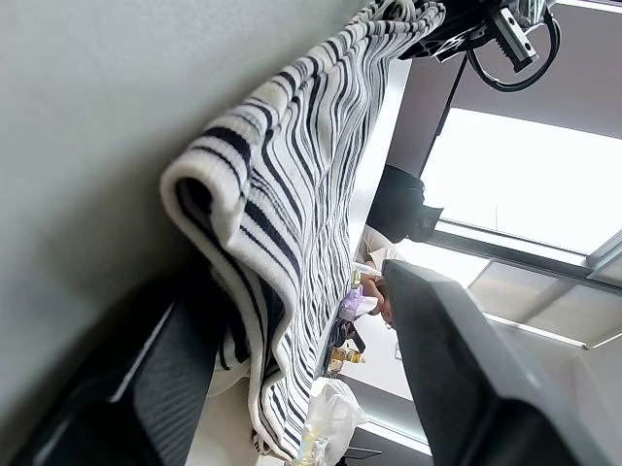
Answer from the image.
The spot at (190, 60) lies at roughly 2.4 in from the camera.
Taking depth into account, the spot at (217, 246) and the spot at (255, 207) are 0.5 in apart.
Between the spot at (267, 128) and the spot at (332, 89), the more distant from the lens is the spot at (332, 89).
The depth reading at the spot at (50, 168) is 1.7 in.
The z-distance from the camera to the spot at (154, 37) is 2.1 in.
